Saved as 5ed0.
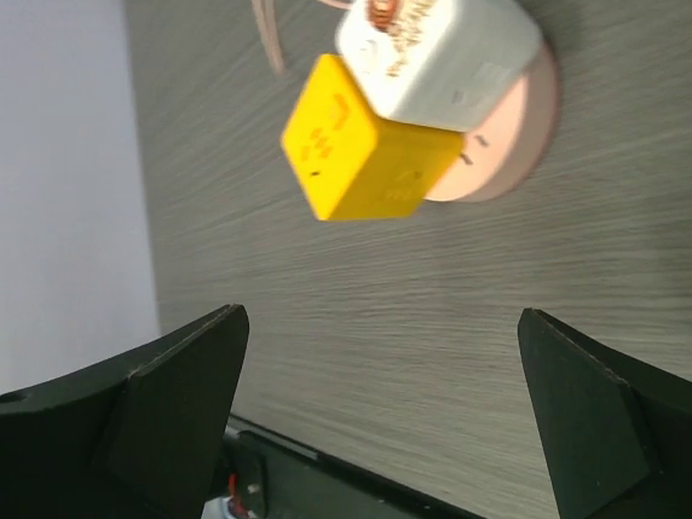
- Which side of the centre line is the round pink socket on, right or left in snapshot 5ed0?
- Right.
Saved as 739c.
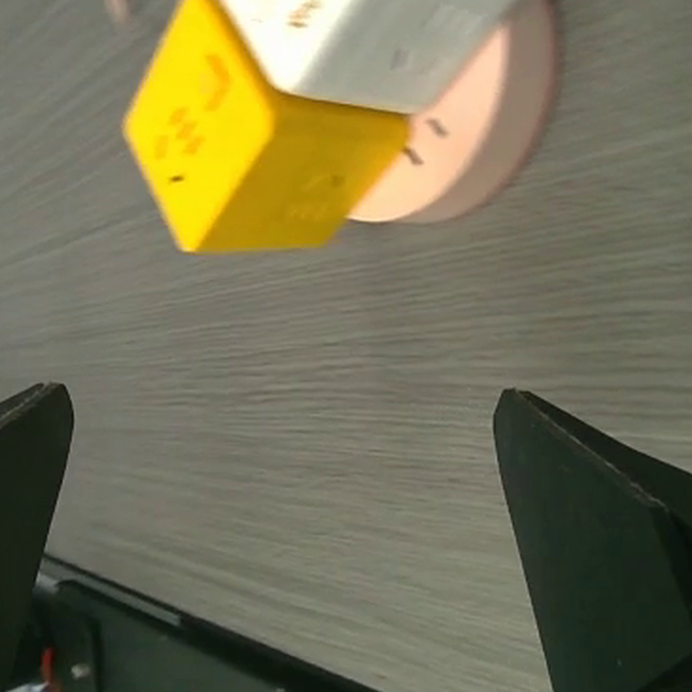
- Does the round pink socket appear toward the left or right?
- Right.
